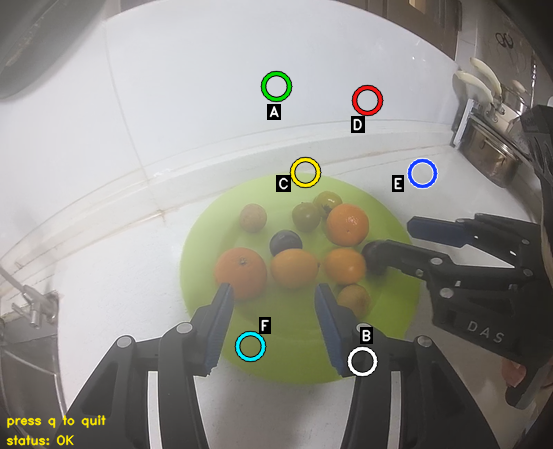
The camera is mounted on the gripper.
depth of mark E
29.9 cm
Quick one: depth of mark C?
28.4 cm
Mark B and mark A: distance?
25.4 cm
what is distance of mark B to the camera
6.3 cm
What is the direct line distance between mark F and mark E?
37.6 cm
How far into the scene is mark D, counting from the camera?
25.3 cm
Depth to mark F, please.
13.3 cm
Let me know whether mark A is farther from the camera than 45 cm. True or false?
false
